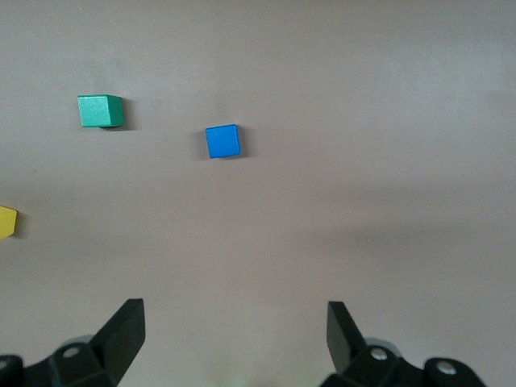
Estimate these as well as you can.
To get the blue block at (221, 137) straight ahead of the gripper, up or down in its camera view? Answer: Up.
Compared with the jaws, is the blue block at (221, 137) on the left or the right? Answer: Left.
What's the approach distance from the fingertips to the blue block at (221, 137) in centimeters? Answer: 35.5 centimetres.
